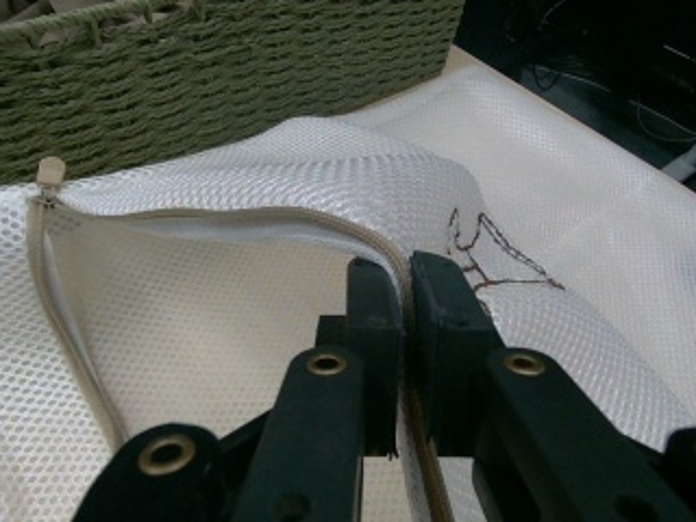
<question>Let me know the depth of point (x=366, y=22). Report lengths in metres. Leave out the unit.</question>
<answer>0.335</answer>
<question>how about point (x=657, y=125), is it farther than 4 m from the camera
Reply YES or NO.</question>
<answer>NO.</answer>
<question>I'm trying to figure out if point (x=83, y=61) or point (x=568, y=388) is closer to the camera. Which?</question>
<answer>point (x=568, y=388)</answer>
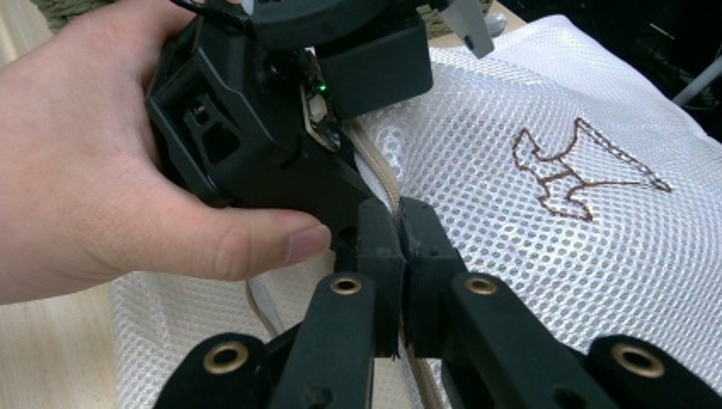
<question>Let me know the depth of point (x=383, y=236). Report lengths in metres. Leave out the unit.</question>
<answer>0.101</answer>
<question>how about point (x=428, y=328), is it farther than 0.04 m from the camera
Reply YES or NO.</question>
<answer>YES.</answer>
<question>I'm trying to figure out if point (x=261, y=305) or point (x=22, y=86) is closer to the camera. Which?</question>
<answer>point (x=22, y=86)</answer>
